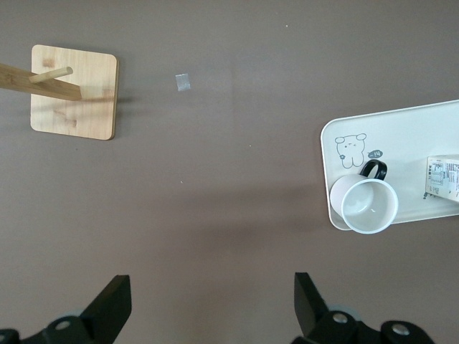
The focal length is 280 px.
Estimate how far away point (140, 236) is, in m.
0.572
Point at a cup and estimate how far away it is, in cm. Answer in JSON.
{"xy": [366, 201], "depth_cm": 54.5}
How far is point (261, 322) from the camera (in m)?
0.591
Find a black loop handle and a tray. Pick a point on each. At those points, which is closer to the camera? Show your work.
Black loop handle: pixel (381, 172), depth ~ 47.3 cm
Tray: pixel (400, 137), depth ~ 52.4 cm
Depths: 47.3 < 52.4
Closer: black loop handle
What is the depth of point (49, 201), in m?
0.567
